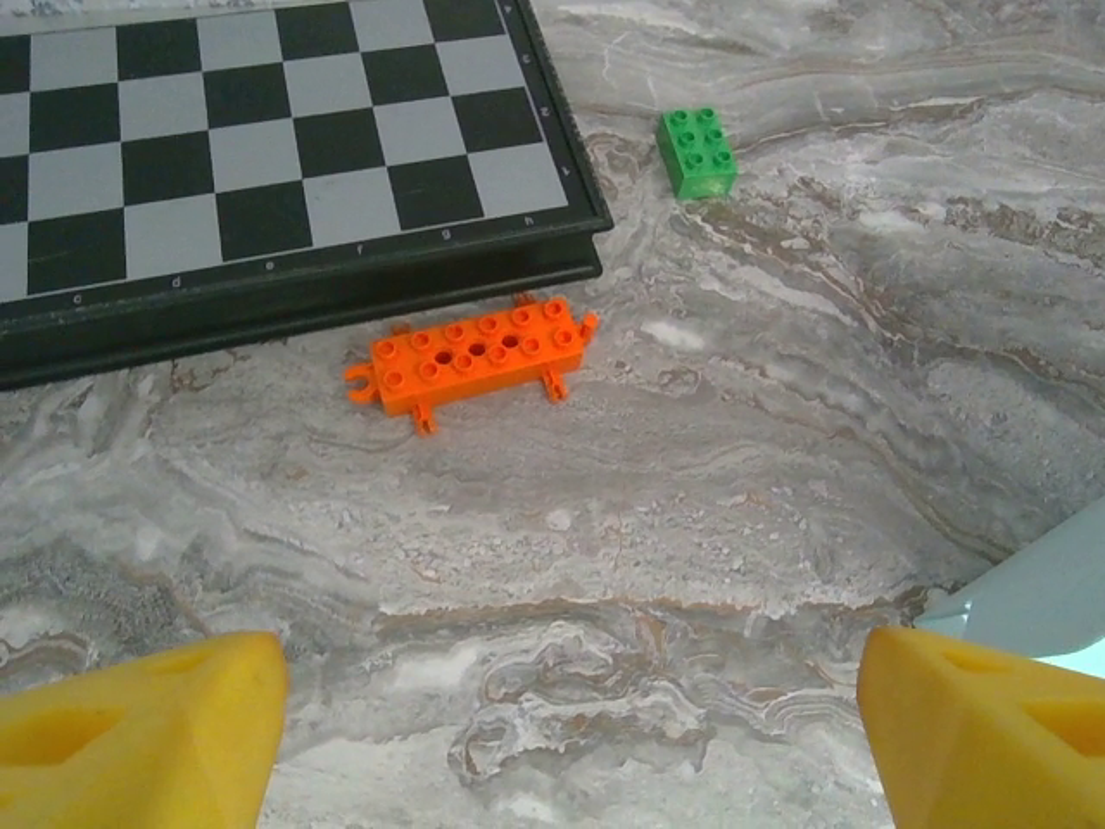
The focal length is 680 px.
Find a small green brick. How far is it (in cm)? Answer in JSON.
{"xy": [696, 151], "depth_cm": 37.5}
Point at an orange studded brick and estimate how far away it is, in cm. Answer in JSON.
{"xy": [475, 354], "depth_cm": 32.2}
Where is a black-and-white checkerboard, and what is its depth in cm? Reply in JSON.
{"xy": [258, 156], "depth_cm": 32.4}
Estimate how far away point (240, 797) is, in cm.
8.2
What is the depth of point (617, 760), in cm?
27.1
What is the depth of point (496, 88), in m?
0.35
